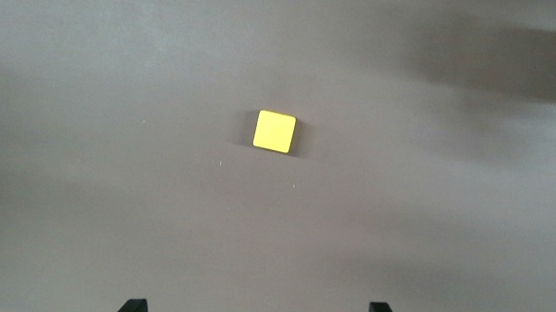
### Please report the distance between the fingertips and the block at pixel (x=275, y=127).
14.4 inches

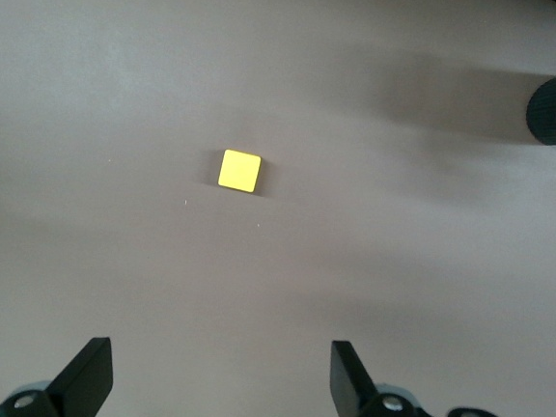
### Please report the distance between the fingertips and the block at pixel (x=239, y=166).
14.4 inches

